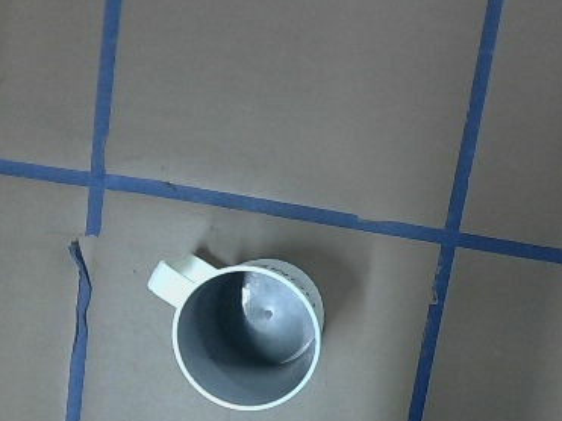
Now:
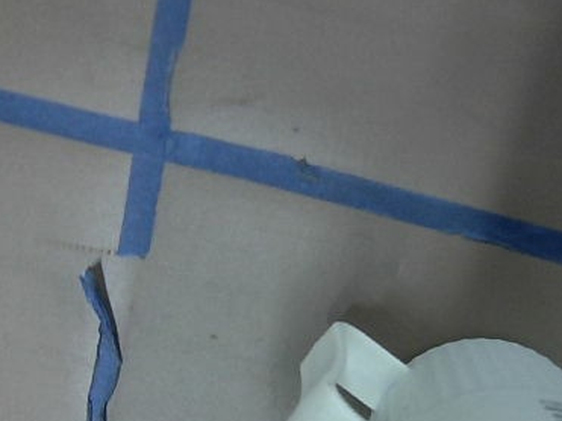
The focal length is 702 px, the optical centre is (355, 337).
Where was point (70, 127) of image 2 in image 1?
[59, 177]
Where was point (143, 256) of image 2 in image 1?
[97, 235]
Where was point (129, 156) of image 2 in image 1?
[87, 188]
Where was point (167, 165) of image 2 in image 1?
[105, 190]
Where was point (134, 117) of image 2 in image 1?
[88, 169]
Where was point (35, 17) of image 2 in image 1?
[40, 129]
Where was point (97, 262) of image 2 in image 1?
[76, 240]
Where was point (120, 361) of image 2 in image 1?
[91, 287]
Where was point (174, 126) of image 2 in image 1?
[107, 172]
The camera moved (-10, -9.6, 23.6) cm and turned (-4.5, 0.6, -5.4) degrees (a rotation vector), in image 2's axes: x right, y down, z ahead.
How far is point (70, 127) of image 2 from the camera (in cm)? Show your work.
Same point in image 1: (59, 177)
Lens distortion: small
Corrected for the turn = (59, 177) rotated by (4.5, -0.6, 5.4) degrees = (63, 88)
Disparity in y = 88 - 127 = -39 px
Pixels from centre = 88 - 337 = -249 px
Depth = (focal length · move down - pixels from centre · move ahead) / disparity = (702 · (-9.6) - (-249) · 23.6) / (-39) = (-6739.2 - (-5876.4)) / (-39) = -862.8 / (-39) = 22.1 cm
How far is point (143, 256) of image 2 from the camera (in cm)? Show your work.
Same point in image 1: (97, 235)
Lens distortion: small
Corrected for the turn = (97, 235) rotated by (4.5, -0.6, 5.4) degrees = (98, 153)
Disparity in y = 153 - 256 = -103 px
Pixels from centre = 153 - 337 = -184 px
Depth = (focal length · move down - pixels from centre · move ahead) / disparity = (702 · (-9.6) - (-184) · 23.6) / (-103) = (-6739.2 - (-4342.4)) / (-103) = -2396.8 / (-103) = 23.3 cm
